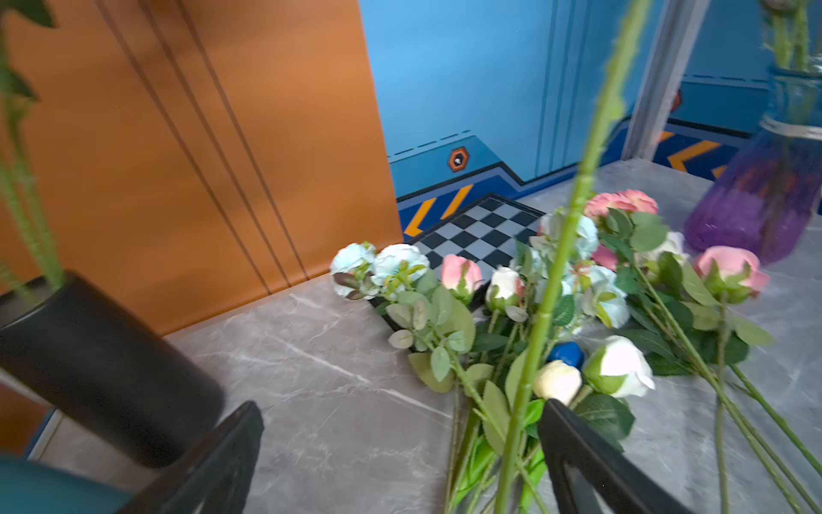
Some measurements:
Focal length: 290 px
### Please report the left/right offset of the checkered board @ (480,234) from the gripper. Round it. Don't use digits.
Thirteen centimetres right.

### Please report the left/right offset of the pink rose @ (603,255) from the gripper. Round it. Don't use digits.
Twenty-six centimetres right.

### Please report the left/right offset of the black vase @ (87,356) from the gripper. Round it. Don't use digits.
Twenty-seven centimetres left.

